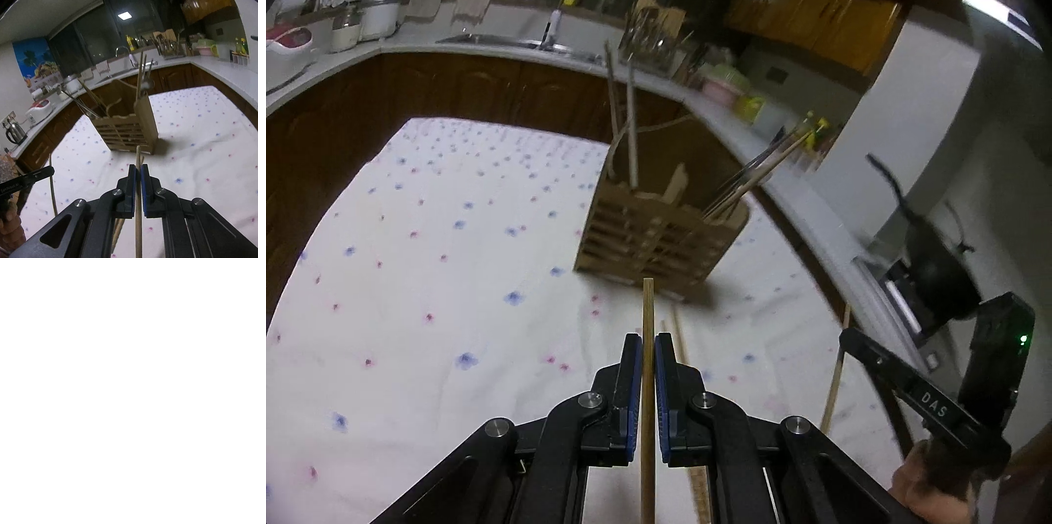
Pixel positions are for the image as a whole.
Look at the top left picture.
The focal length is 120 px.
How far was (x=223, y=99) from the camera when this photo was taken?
351 millimetres

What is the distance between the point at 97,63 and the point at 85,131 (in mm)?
1791

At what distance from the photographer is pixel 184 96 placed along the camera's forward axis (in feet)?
1.59

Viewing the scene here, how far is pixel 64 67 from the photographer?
1992mm

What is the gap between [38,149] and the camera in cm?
89.0

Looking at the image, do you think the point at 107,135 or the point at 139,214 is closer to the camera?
the point at 139,214

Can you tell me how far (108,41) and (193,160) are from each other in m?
2.11

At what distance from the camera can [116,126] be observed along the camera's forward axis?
0.28 m

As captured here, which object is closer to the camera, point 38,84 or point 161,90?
point 161,90

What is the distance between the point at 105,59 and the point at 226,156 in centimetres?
211.8

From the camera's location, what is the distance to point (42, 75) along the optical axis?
1.58 meters

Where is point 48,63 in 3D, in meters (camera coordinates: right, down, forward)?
(-1.525, -1.240, 1.692)

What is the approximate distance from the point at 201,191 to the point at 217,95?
1.319 feet

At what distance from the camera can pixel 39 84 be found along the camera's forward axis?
5.057 feet

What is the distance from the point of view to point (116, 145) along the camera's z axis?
339mm

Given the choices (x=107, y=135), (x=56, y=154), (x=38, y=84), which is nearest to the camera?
(x=107, y=135)

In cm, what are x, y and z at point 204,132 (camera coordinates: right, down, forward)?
(19.7, 0.6, 27.8)
